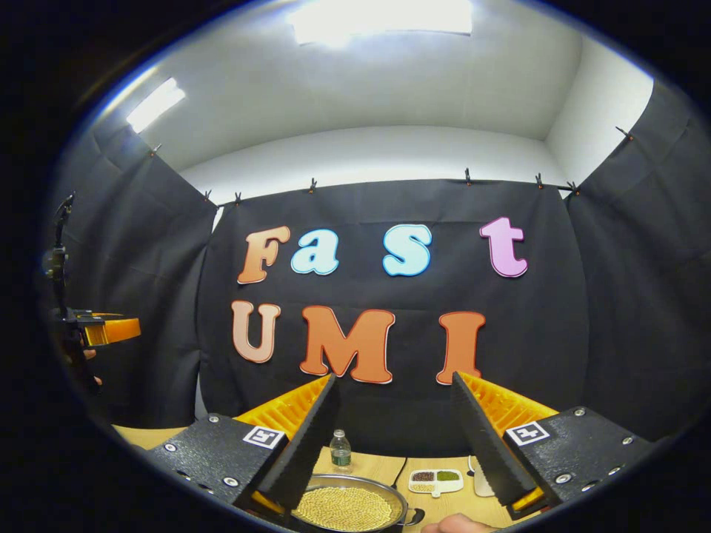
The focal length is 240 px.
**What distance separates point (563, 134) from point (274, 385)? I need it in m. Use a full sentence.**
The straight-line distance between point (563, 134) and point (274, 385) is 2.92 m.

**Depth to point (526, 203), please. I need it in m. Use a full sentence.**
From the lens, point (526, 203) is about 0.76 m away.

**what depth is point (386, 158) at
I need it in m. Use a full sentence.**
Relative to the camera, point (386, 158) sits at a depth of 1.77 m.

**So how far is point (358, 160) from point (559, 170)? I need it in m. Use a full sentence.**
The 3D distance between point (358, 160) and point (559, 170) comes to 1.88 m.

